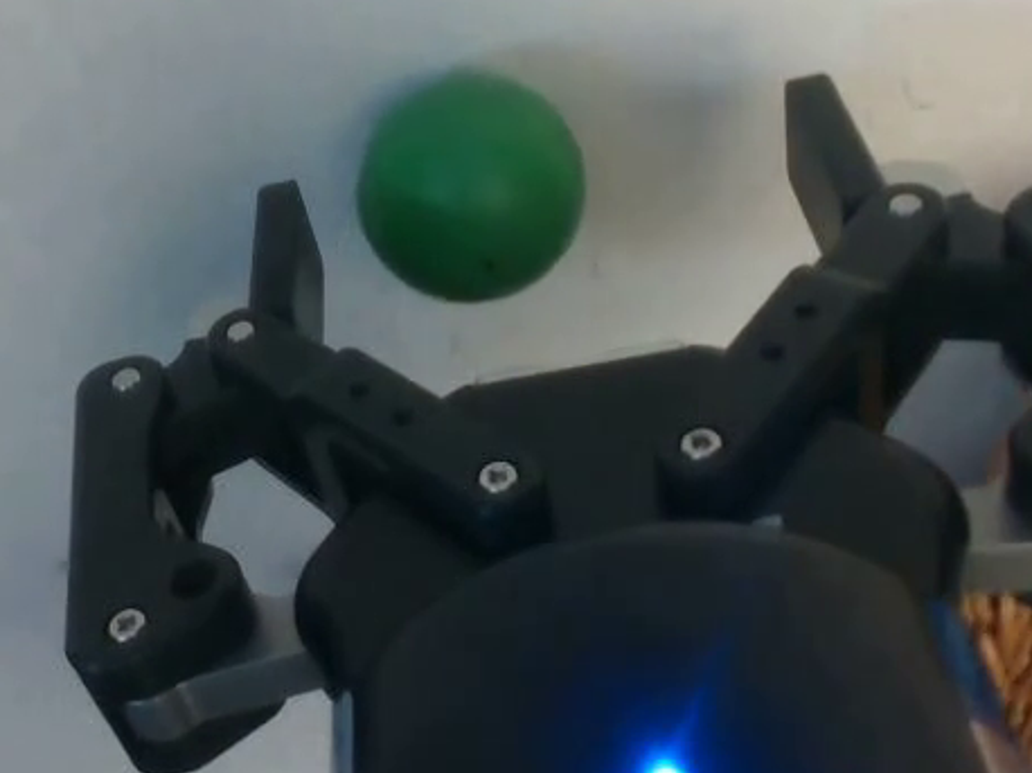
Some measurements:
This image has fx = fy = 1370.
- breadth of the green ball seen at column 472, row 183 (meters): 0.042
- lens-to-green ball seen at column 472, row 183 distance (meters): 0.241
